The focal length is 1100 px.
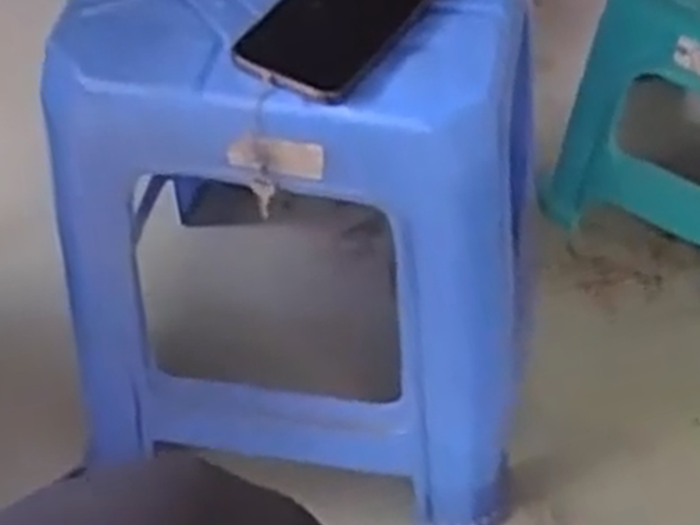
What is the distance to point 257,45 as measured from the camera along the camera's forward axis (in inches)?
25.28

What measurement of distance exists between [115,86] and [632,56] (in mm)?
503

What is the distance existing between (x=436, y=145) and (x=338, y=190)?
0.08 metres

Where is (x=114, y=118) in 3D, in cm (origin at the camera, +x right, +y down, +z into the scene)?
(-14.0, -8.6, 66.7)

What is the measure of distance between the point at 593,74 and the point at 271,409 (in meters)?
0.45

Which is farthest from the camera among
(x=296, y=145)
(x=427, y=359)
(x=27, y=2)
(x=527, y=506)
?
(x=27, y=2)

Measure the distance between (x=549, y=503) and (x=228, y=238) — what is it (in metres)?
0.43

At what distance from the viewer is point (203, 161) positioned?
0.67m

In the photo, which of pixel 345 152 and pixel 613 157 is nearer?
pixel 345 152

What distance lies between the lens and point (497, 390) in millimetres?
802

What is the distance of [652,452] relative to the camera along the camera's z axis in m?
0.94

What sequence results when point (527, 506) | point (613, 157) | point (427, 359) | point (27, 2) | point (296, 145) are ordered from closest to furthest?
point (296, 145) < point (427, 359) < point (527, 506) < point (613, 157) < point (27, 2)

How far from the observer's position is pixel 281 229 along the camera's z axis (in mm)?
1148

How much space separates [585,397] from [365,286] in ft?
0.82

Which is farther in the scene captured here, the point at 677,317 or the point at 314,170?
the point at 677,317

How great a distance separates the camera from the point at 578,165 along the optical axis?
3.581 ft

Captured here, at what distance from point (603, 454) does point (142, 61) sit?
0.53m

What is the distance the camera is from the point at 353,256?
1130 millimetres

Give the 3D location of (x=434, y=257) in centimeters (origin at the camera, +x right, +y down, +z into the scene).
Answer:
(5.5, -0.3, 71.7)

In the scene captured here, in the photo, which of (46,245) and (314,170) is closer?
(314,170)

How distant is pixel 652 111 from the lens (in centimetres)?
123.3

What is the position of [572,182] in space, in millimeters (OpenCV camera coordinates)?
(226, -81, 1102)

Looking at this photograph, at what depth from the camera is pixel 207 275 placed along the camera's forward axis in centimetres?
114.0
